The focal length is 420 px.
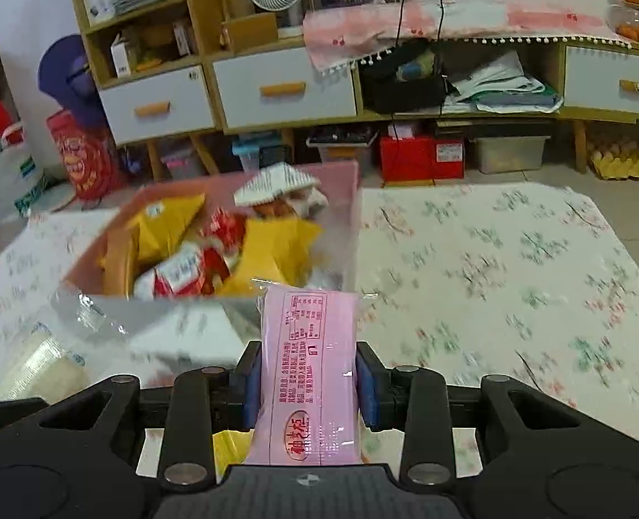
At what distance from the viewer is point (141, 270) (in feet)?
1.152

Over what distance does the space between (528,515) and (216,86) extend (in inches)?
44.28

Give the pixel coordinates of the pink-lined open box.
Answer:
(356, 216)

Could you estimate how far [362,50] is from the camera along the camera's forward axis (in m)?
0.898

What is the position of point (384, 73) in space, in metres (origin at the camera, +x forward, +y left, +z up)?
(0.919, -0.156, 0.444)

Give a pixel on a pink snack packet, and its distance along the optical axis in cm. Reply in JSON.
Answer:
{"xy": [311, 361], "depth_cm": 12.6}

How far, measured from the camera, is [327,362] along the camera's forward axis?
125mm

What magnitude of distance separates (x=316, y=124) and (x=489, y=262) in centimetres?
82.3

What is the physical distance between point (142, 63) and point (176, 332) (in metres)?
1.122

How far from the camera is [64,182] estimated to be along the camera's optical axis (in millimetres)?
1550

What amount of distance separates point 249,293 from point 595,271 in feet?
0.902

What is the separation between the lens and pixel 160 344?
0.727 feet

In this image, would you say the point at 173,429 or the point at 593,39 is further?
the point at 593,39

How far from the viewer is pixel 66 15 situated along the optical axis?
1136 mm

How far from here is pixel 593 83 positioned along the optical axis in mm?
818

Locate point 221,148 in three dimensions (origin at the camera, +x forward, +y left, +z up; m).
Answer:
(1.203, 0.296, 0.335)

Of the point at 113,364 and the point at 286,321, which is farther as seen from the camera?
the point at 113,364

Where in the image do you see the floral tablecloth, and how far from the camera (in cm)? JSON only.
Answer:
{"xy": [504, 277], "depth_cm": 30.4}

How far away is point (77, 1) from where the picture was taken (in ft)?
2.924

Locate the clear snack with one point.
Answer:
(46, 361)

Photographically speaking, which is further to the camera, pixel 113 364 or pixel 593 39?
pixel 593 39
